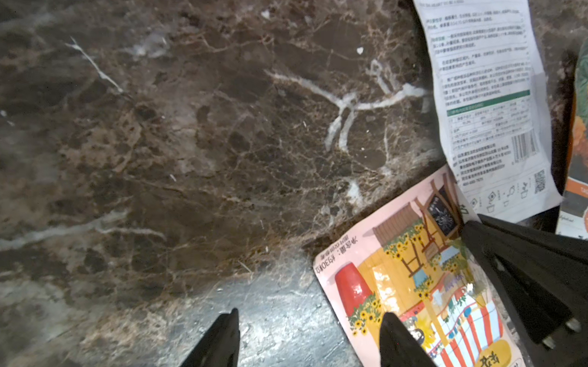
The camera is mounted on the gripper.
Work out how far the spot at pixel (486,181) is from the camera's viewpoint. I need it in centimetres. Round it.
17
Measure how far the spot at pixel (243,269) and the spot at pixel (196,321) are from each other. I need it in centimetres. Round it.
3
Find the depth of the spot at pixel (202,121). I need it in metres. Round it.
0.12
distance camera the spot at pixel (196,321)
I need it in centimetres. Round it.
12
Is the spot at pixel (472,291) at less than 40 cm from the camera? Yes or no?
yes
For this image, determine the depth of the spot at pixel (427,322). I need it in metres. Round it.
0.16
